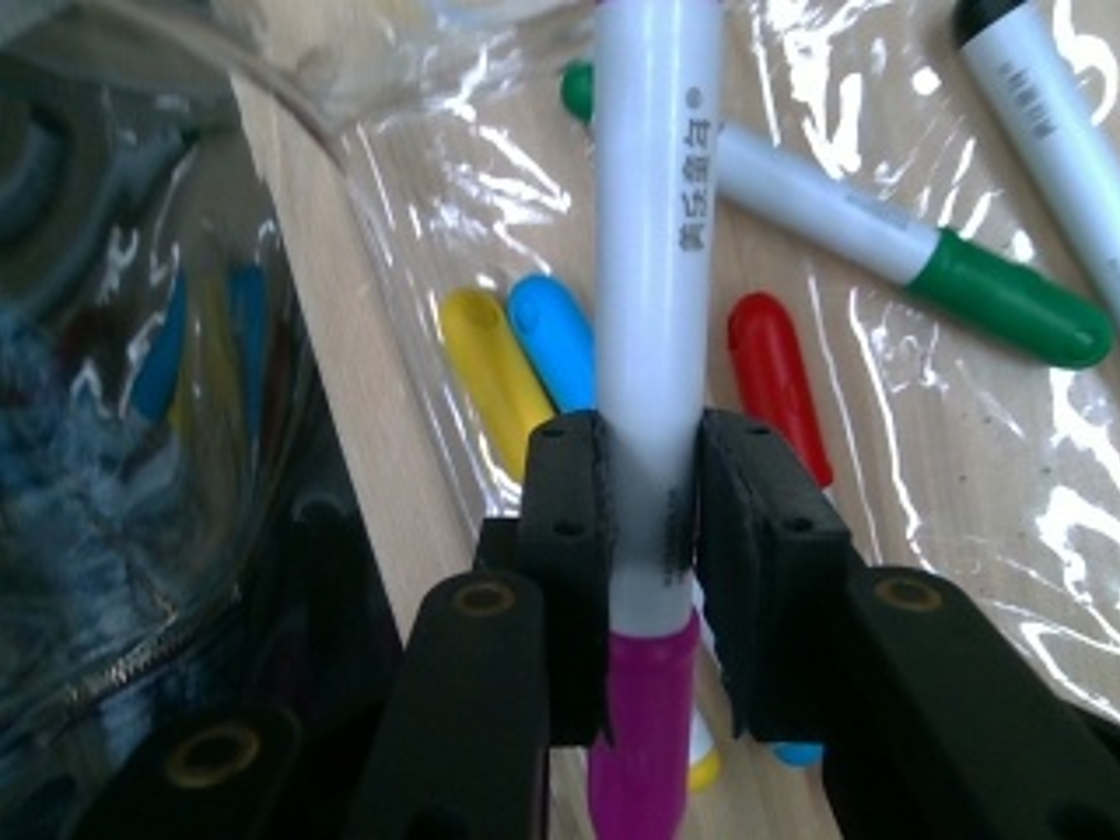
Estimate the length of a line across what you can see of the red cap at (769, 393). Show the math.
Actual span ≈ 1.5 cm
Edge pixels: (742, 401), (806, 384)
Apparent span = √((806 - 742)² + (401 - 384)²) = 66 px
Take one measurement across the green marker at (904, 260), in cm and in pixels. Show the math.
Actual span ≈ 1.3 cm
Edge pixels: (894, 281), (922, 225)
Apparent span = √((922 - 894)² + (281 - 225)²) = 63 px
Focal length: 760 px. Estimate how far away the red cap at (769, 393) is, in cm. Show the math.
Distance from the camera = focal length × actual span / apparent span = 760 × 1.5 / 66 = 17.3 cm
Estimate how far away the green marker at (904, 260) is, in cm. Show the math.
Distance from the camera = focal length × actual span / apparent span = 760 × 1.3 / 63 = 15.7 cm
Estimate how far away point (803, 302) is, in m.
0.18
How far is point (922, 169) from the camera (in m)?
0.18
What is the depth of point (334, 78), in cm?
18.4
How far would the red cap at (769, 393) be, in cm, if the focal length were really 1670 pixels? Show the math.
Distance from the camera = focal length × actual span / apparent span = 1670 × 1.5 / 66 = 38.0 cm
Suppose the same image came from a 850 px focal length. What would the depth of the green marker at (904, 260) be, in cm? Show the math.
Distance from the camera = focal length × actual span / apparent span = 850 × 1.3 / 63 = 17.5 cm
